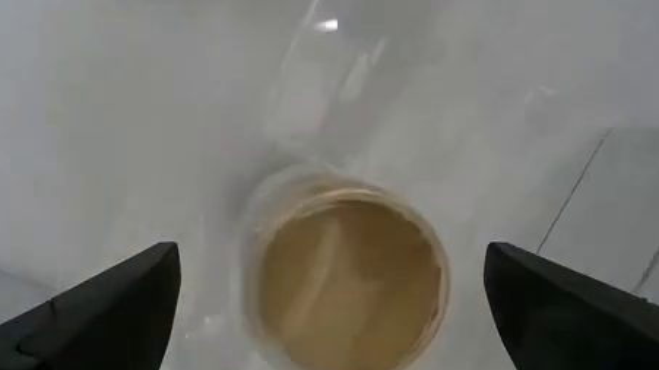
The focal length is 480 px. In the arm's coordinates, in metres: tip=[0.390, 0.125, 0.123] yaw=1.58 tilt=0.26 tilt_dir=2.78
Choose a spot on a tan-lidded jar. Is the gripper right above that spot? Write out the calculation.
Tan-lidded jar: at (347, 269)
Where the gripper would land: (325, 248)
Offset right in the picture ~ 0.006 m
Offset up in the picture ~ -0.006 m
Picture right, in the arm's axes = (cos(yaw), sin(yaw)) = (cos(1.58), sin(1.58)) = (-0.009, 1.000)
Picture up, in the arm's axes = (-sin(yaw), cos(yaw)) = (-1.000, -0.009)
Move = offset right * picture right + offset up * picture up = 0.006 * (-0.009, 1.000) + (-0.006) * (-1.000, -0.009) = (0.006, 0.006) m
Goal = tip + move = (0.390, 0.125) + (0.006, 0.006) = (0.396, 0.131) m
Distance to move = sqrt(0.006**2 + 0.006**2) = 0.008 m
Lined up (within 0.02 m)? 0.008 < 0.02, so yes
